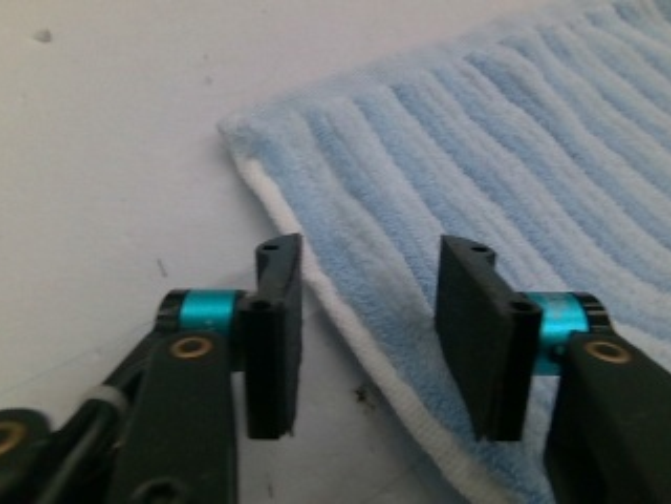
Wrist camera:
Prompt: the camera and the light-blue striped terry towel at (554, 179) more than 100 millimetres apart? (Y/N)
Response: Y

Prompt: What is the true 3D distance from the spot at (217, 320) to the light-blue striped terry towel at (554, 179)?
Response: 119 millimetres

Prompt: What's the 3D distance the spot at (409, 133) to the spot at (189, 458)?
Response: 122 millimetres

